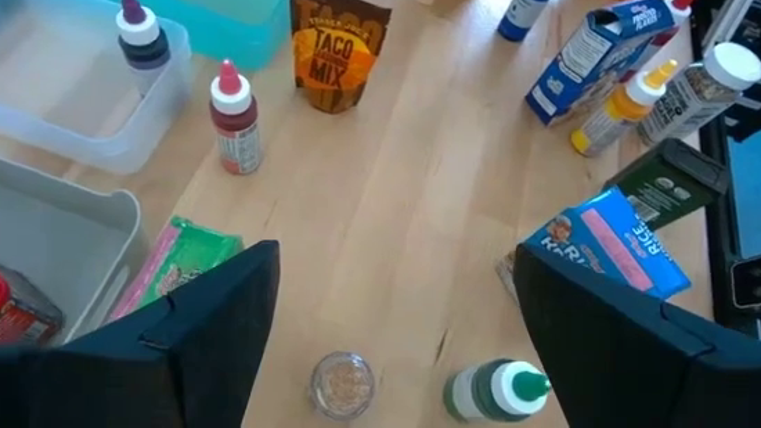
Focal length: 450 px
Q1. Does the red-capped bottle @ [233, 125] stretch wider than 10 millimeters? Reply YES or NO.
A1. YES

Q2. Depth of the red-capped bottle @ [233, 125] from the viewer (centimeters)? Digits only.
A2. 33

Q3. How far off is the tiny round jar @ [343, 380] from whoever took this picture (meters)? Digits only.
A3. 0.27

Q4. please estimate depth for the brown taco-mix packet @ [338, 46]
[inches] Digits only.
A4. 15

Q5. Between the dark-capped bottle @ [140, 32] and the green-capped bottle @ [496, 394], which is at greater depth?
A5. dark-capped bottle

